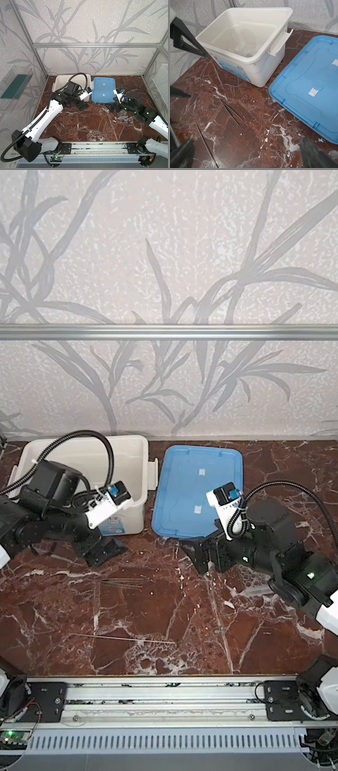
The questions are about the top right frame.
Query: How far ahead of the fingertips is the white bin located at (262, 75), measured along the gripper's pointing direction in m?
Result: Approx. 0.264 meters
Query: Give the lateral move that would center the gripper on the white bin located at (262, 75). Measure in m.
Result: Right: 0.058 meters
